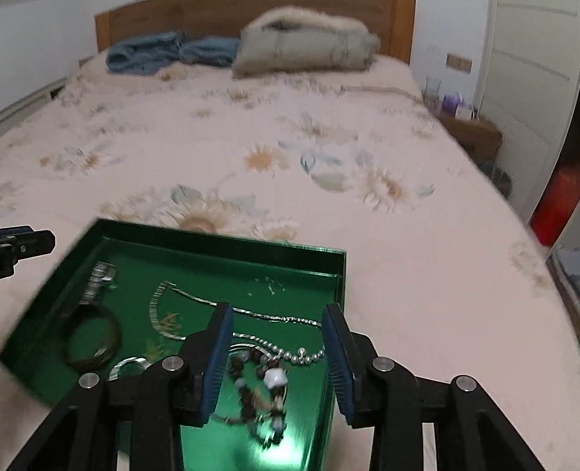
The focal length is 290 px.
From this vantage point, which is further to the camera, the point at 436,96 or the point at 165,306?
the point at 436,96

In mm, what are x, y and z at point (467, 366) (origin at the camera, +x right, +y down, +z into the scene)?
(160, 117, 200)

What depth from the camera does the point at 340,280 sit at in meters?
0.25

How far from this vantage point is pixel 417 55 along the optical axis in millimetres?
1212

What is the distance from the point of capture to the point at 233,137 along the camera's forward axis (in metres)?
0.54

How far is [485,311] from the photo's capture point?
244 millimetres

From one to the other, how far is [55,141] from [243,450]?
903 mm

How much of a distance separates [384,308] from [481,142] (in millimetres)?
1301

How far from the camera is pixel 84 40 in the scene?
3.999 ft

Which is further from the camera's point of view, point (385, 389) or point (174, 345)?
point (174, 345)

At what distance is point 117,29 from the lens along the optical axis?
1.17m

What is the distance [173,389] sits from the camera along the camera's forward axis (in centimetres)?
6.5

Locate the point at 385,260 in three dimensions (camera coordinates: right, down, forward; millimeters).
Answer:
(105, 28, 303)

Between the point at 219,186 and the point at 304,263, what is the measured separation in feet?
0.63

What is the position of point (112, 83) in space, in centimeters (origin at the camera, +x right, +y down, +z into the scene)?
(-81.4, -71.0, 99.8)

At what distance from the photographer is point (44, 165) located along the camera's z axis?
482mm

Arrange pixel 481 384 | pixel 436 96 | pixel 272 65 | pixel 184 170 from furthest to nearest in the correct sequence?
pixel 436 96 → pixel 272 65 → pixel 184 170 → pixel 481 384

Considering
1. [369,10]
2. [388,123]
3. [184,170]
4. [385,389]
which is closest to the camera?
[385,389]

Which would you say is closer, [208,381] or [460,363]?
[208,381]

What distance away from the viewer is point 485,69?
3.757 ft

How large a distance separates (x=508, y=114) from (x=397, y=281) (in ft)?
4.59

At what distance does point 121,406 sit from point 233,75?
115.2cm

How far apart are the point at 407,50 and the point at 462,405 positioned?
159.7 centimetres
